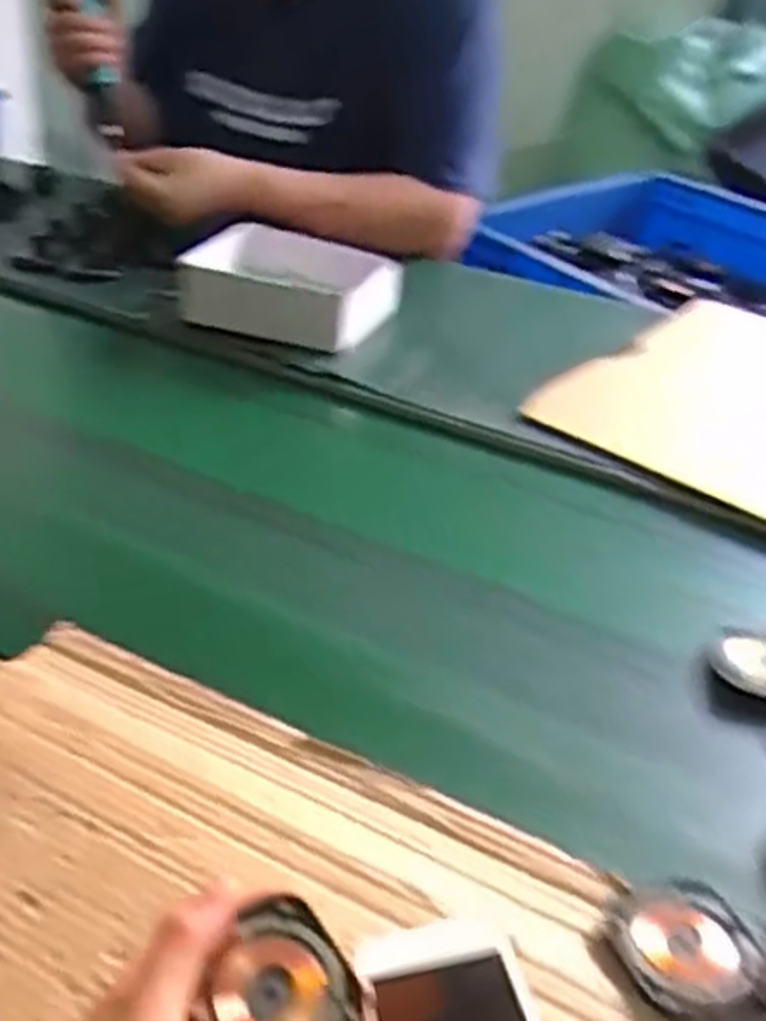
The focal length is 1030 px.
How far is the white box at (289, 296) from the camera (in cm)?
99.8
